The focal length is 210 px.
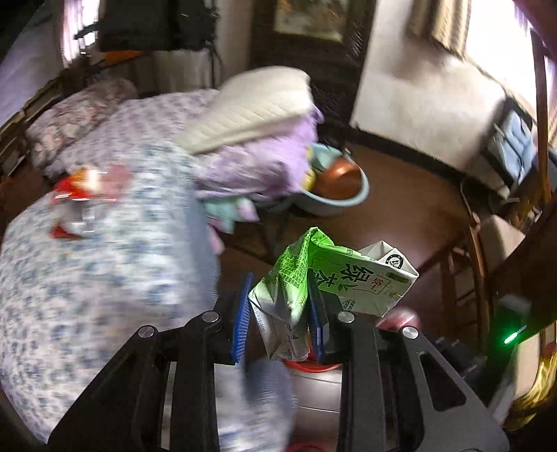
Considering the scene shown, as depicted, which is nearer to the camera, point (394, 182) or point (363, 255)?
point (363, 255)

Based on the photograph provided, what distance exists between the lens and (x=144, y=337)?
6.1cm

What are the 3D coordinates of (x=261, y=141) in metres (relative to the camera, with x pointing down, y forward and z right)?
(-0.184, 0.462, -0.040)

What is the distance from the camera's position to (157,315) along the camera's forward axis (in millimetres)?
167

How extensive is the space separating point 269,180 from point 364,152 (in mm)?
1120

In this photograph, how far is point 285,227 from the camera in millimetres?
882

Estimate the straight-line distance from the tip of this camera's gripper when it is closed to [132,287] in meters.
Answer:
0.166

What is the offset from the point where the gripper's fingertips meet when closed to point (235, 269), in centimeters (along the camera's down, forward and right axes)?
(13.4, 61.9, -15.5)

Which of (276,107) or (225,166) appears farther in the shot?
(225,166)

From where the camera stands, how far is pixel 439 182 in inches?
48.34

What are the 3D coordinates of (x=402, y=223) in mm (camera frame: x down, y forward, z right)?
(2, 951, 617)

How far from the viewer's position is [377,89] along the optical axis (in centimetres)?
103.4

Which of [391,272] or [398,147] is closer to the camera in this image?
[391,272]

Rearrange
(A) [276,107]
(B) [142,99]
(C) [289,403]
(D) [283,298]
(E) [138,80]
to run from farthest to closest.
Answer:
1. (E) [138,80]
2. (B) [142,99]
3. (A) [276,107]
4. (C) [289,403]
5. (D) [283,298]

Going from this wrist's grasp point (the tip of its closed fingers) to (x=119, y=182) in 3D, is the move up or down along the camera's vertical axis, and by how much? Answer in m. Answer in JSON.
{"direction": "up", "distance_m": 0.091}

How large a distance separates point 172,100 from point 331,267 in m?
1.232

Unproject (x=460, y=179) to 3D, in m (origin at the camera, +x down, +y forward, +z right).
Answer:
(-0.337, 1.215, 1.426)

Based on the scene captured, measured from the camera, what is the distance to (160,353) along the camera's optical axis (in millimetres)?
61

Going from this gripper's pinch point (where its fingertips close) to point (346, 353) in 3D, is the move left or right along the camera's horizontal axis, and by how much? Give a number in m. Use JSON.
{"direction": "right", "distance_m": 0.024}

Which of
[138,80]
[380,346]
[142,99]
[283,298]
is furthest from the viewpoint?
[138,80]

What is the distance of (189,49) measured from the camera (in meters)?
0.747

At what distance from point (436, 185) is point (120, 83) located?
2.302 meters

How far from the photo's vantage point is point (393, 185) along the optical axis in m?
1.127

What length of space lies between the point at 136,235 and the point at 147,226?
18 millimetres

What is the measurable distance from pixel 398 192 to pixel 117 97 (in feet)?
6.134

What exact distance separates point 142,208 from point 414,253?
101.6 centimetres

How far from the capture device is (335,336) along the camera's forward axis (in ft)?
0.235
